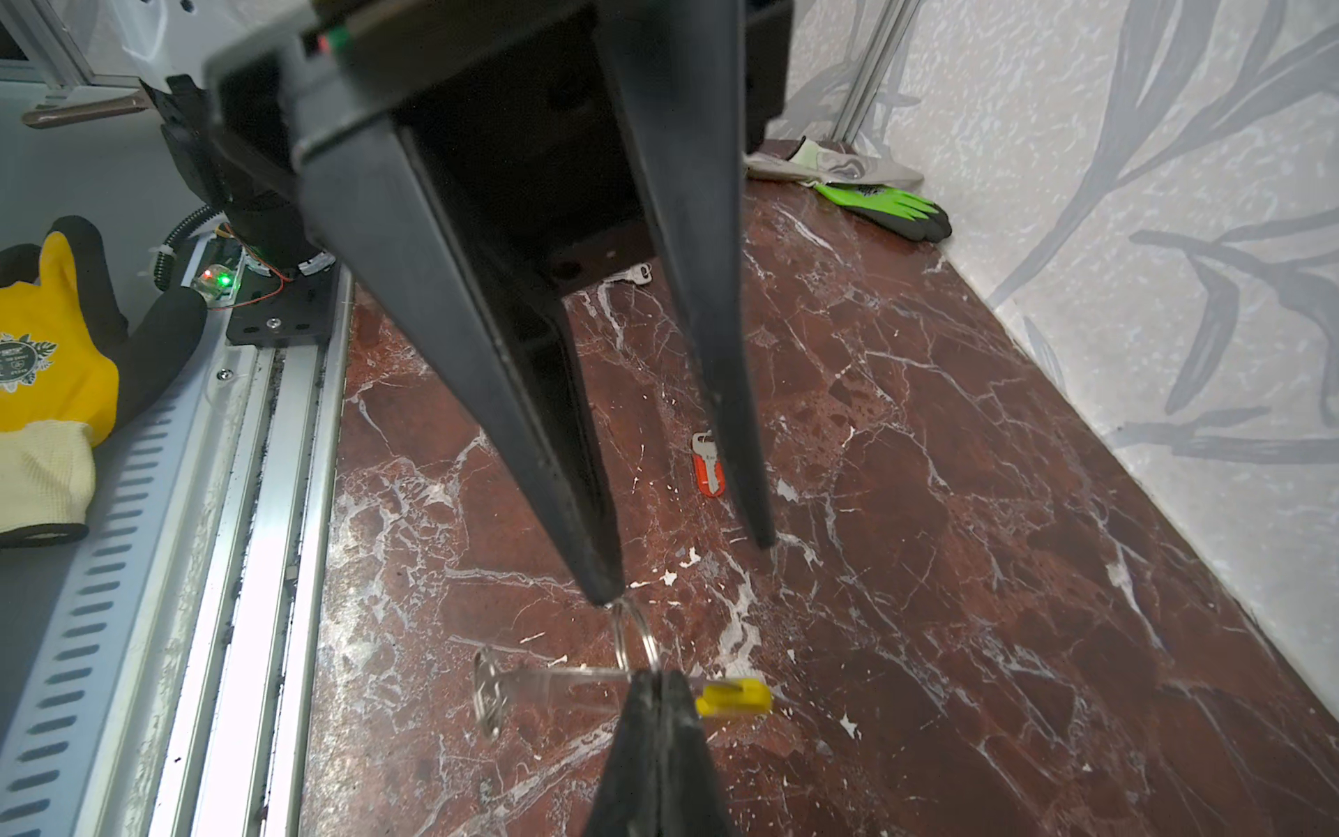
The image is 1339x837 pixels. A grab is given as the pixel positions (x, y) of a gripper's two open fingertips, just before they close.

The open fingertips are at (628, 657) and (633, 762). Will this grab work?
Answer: No

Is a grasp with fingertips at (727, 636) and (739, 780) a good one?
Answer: Yes

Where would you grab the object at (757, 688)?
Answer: [[711, 655], [720, 756]]

